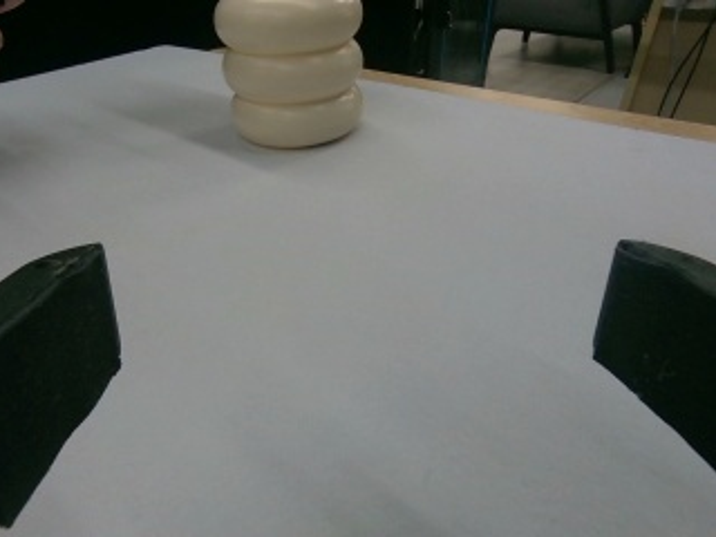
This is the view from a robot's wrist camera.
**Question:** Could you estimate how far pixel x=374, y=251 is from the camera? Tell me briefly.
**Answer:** About 24.7 cm from the camera.

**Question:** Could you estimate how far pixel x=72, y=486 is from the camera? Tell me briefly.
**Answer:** About 14.3 cm from the camera.

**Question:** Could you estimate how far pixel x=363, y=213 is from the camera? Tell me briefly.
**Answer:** About 27.7 cm from the camera.

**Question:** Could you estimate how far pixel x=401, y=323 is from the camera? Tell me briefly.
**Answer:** About 20.4 cm from the camera.

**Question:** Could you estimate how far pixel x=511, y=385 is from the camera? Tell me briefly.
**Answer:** About 17.7 cm from the camera.

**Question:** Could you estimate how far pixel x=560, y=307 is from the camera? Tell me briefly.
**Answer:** About 21.1 cm from the camera.

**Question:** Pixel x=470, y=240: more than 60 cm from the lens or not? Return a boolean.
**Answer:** False

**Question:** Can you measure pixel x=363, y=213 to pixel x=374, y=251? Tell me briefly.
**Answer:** Best guess: 3.8 cm.

